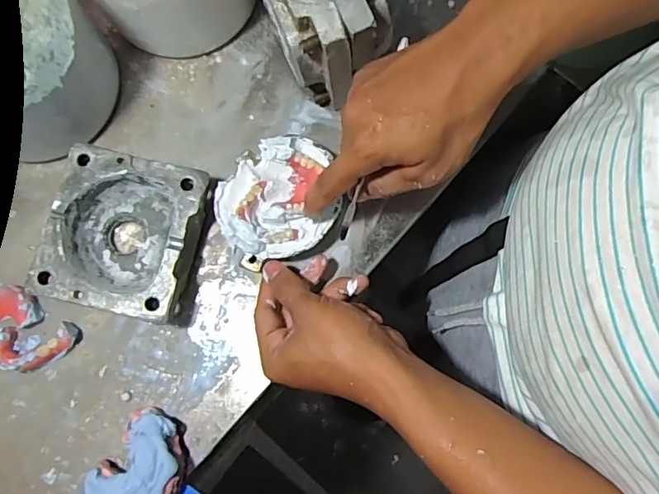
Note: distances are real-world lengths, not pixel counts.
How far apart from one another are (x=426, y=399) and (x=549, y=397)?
0.236 feet

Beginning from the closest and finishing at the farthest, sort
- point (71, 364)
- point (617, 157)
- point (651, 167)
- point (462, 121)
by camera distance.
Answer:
1. point (651, 167)
2. point (617, 157)
3. point (462, 121)
4. point (71, 364)

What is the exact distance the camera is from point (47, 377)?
0.42 m

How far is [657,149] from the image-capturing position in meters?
0.24

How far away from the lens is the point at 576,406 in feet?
0.91

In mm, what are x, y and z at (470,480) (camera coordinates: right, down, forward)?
(84, 139, 298)

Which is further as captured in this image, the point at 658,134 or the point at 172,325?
the point at 172,325

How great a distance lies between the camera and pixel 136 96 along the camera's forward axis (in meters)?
0.46

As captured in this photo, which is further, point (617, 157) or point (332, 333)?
point (332, 333)

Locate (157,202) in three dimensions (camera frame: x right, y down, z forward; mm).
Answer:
(-149, -38, 432)

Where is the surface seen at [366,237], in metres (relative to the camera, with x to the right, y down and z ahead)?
(0.032, -0.008, 0.433)

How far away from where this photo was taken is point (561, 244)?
27.7 cm

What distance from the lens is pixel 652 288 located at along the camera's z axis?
0.23 m

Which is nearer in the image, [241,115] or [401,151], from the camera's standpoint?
[401,151]

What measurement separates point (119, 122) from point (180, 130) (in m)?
0.06

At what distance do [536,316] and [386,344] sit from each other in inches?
3.87

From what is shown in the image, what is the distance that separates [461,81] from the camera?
304mm

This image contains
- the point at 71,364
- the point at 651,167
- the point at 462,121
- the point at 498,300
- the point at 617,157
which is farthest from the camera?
the point at 71,364

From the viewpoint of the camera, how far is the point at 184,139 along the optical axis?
45.6 cm

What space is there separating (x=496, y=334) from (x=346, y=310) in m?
0.12

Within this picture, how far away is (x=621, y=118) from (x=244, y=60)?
0.32m

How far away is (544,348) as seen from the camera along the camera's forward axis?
0.950 ft

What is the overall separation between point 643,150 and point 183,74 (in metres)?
0.38
